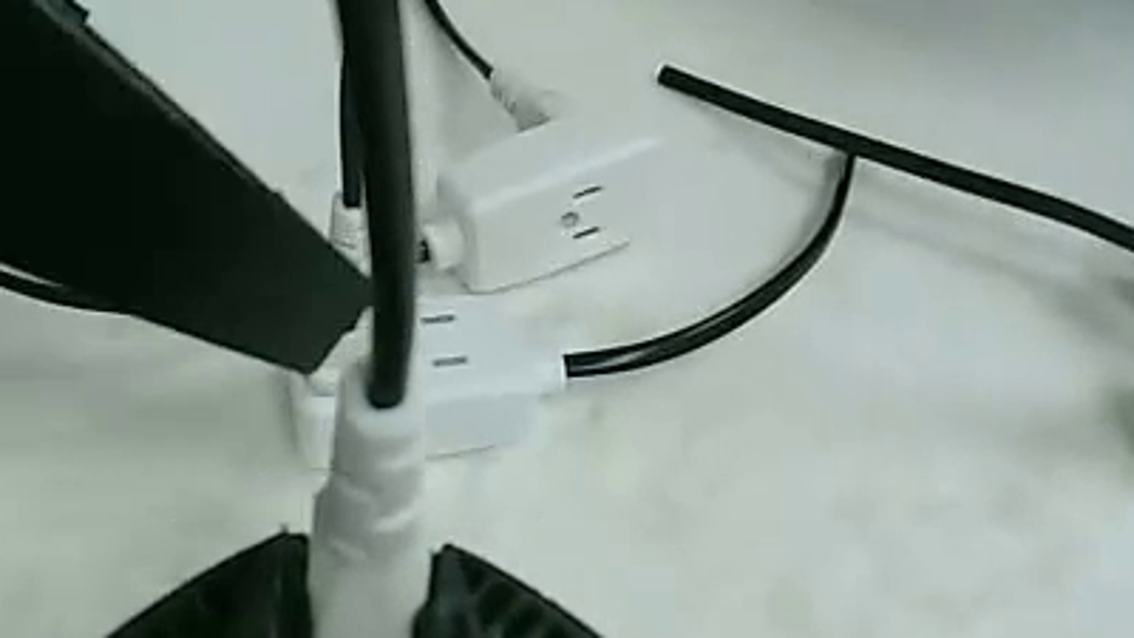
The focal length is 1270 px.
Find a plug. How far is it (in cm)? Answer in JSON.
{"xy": [557, 194], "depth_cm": 28.0}
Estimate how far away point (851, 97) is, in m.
0.348
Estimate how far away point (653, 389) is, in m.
0.273
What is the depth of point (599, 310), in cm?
28.8
